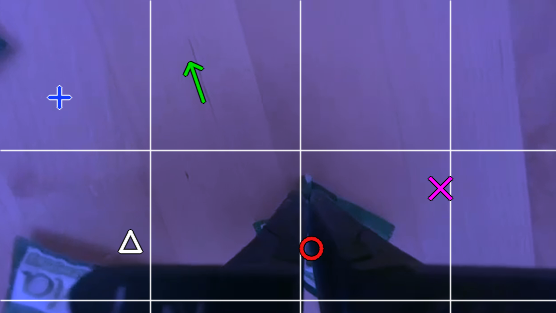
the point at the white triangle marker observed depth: 107 mm
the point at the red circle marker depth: 92 mm
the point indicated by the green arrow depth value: 98 mm
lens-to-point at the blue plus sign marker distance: 97 mm
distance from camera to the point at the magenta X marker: 111 mm
